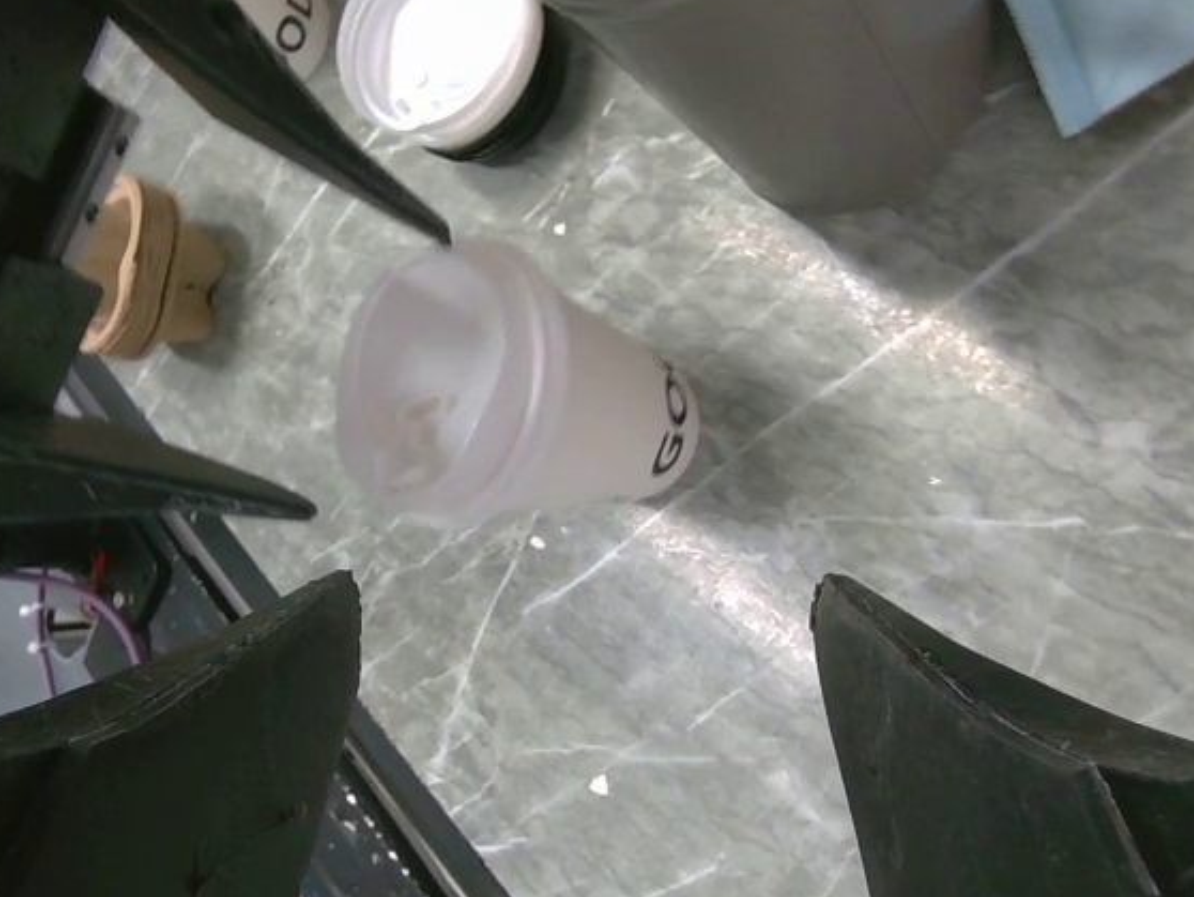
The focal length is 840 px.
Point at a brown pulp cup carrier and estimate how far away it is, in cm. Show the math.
Pixel: (157, 266)
Endpoints: (133, 359), (165, 191)
Size in the image = √((165 − 133)² + (359 − 191)²) = 171 px
Real size ≈ 9.8 cm
Distance from the camera = focal length × real size / size in the image = 840 × 9.8 / 171 = 48.1 cm
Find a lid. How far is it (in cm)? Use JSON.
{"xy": [437, 54], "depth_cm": 37.8}
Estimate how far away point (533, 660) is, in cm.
37.2
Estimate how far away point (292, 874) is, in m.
0.118
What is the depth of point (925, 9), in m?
0.228
